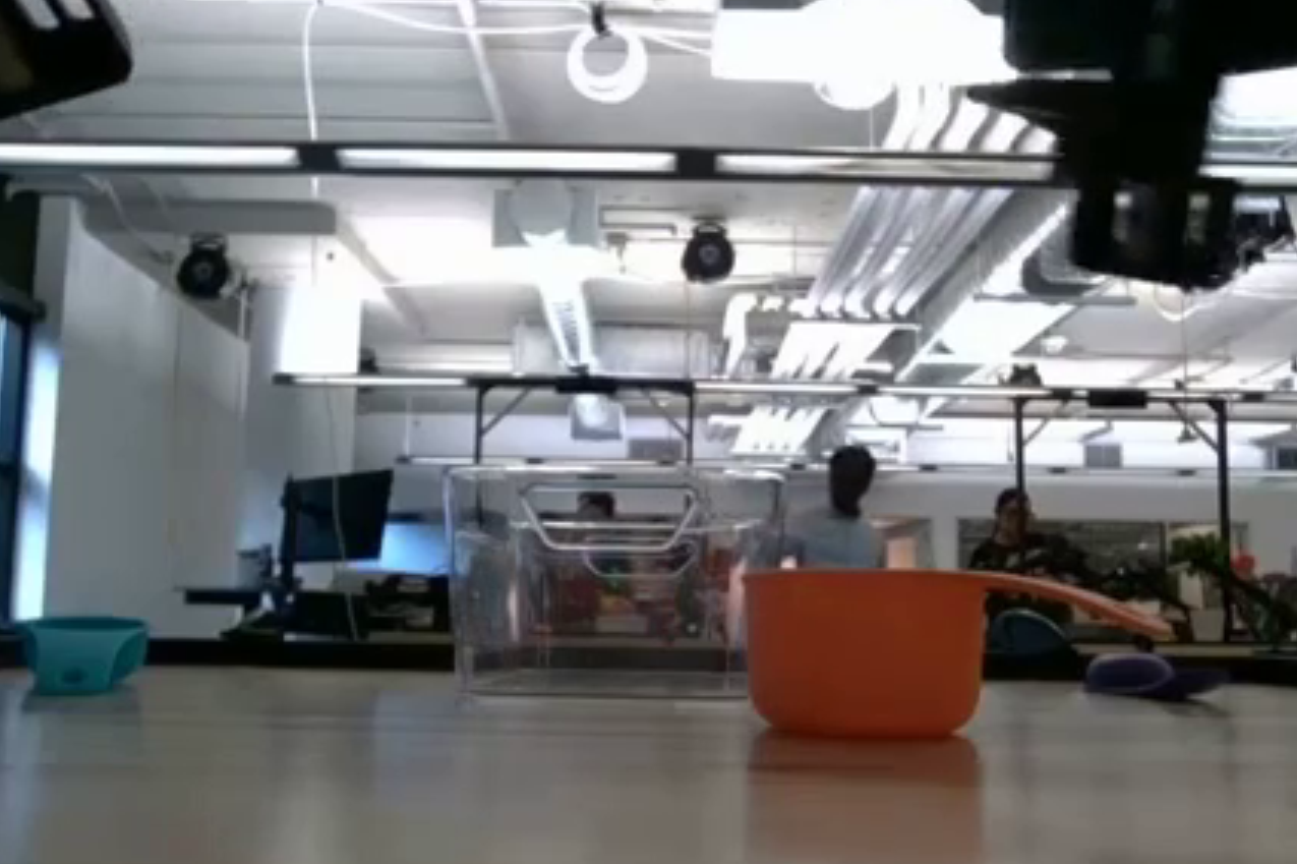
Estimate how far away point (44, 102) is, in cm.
25.1
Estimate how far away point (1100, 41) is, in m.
0.359
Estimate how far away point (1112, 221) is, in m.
0.365
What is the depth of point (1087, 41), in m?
0.362
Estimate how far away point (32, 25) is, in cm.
24.6
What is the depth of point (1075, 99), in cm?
29.2
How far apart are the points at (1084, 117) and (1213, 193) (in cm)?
5.3
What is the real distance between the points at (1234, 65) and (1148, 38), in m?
0.028
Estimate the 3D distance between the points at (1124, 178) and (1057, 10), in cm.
8.4
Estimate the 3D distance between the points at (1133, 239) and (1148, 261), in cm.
1.0
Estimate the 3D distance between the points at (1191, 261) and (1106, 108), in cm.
6.2
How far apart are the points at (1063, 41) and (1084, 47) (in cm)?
0.8
